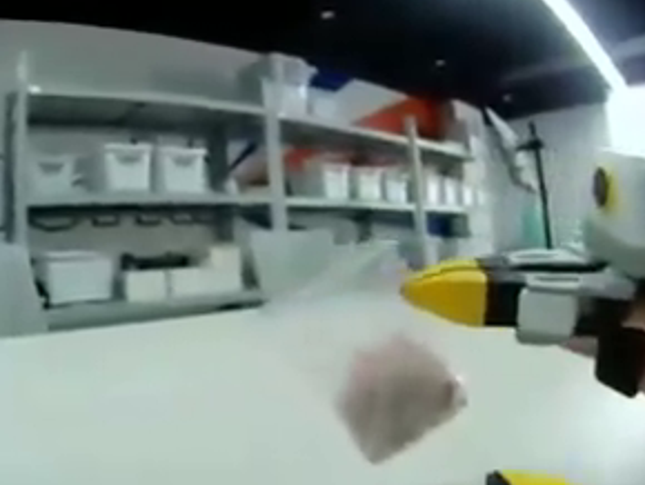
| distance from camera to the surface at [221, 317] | 128 centimeters. |
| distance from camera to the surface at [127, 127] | 282 centimeters. |
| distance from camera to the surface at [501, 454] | 32 centimeters. |
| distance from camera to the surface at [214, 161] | 336 centimeters. |
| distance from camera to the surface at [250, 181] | 355 centimeters. |
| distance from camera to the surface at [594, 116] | 474 centimeters. |
